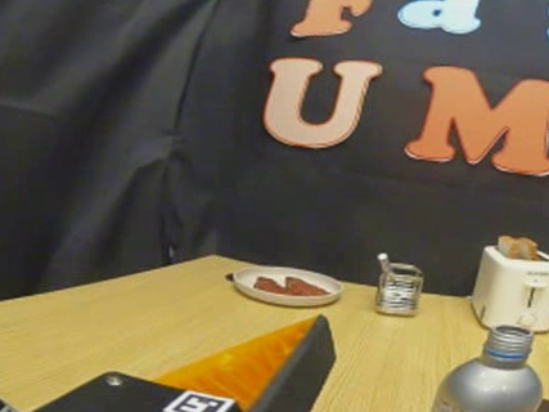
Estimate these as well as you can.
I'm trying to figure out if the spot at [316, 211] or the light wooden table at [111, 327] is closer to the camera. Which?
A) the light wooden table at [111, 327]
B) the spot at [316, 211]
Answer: A) the light wooden table at [111, 327]
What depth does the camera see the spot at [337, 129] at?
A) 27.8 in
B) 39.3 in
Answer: B) 39.3 in
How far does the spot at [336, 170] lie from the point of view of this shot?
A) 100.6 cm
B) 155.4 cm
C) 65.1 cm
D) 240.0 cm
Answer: A) 100.6 cm
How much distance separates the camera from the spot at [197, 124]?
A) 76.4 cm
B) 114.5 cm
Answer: B) 114.5 cm
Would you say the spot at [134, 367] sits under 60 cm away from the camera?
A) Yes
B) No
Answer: A) Yes
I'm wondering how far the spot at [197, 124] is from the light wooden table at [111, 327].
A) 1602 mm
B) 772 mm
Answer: B) 772 mm
